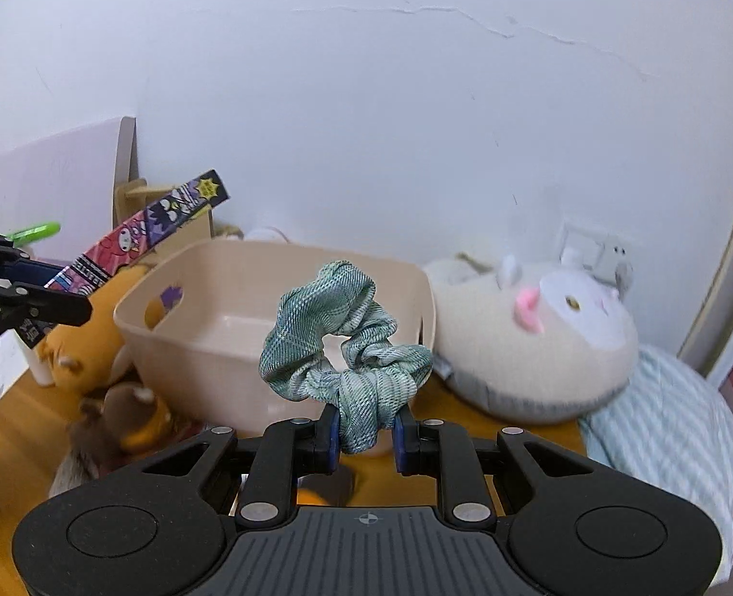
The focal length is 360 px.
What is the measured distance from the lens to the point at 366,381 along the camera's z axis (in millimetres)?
124

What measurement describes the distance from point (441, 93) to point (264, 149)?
0.290 metres

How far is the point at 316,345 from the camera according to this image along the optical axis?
0.135m

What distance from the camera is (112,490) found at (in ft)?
0.167

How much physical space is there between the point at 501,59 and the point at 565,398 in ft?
1.491

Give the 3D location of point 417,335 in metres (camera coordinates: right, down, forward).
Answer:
(0.054, 0.039, 0.375)

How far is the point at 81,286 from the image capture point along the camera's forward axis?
16.0 centimetres

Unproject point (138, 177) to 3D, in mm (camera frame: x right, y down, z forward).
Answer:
(-454, -251, 590)

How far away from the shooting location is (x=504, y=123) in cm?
45.6

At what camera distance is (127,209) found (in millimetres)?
545

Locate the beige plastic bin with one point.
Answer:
[200,342]

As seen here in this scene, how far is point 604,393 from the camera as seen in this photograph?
30.0 cm

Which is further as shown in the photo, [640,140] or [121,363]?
[640,140]

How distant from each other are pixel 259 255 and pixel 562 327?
1.145 ft

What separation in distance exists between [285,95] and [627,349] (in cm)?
58.2

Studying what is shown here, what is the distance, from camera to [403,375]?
0.420 feet

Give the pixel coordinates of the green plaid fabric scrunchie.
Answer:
(342, 342)

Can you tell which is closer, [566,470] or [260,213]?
[566,470]

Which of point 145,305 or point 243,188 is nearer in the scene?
point 145,305
